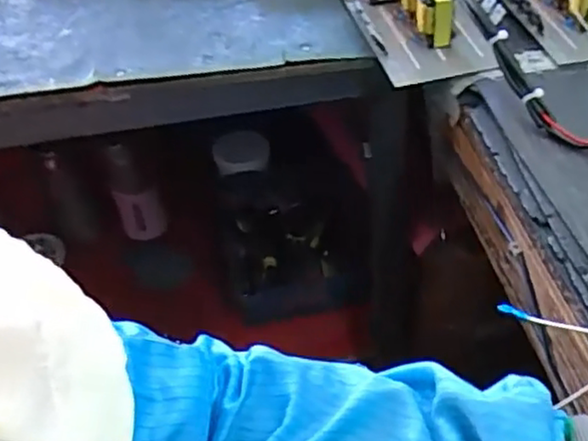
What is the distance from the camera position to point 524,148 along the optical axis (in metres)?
0.526

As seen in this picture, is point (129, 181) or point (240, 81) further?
point (129, 181)

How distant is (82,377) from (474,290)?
27.70 inches

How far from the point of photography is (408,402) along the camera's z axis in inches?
12.37

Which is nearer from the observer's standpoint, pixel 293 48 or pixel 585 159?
pixel 585 159

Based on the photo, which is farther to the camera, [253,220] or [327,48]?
[253,220]

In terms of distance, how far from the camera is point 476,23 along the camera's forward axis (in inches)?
25.22

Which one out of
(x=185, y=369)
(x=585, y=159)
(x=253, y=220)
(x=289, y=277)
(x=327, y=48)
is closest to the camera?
(x=185, y=369)

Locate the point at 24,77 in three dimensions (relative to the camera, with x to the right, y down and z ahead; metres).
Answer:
(-0.231, -0.126, 0.654)

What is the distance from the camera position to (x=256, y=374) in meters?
0.329

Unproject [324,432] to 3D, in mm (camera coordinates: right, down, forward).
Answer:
(15, 97, 307)

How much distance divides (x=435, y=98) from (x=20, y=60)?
38.5 cm

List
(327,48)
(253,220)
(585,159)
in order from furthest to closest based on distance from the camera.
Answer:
(253,220) > (327,48) > (585,159)

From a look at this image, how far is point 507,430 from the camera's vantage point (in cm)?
26.8

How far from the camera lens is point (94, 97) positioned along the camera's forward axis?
63.7 cm

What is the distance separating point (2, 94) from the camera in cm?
64.0

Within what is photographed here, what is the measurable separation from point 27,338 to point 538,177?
388 mm

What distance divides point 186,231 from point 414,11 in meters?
0.651

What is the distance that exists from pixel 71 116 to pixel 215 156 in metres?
0.573

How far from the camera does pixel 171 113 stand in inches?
25.98

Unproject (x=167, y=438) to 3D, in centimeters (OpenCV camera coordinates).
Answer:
(-4.9, 8.8, 28.4)

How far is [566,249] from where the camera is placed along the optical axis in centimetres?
44.9

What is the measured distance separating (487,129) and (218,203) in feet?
2.400
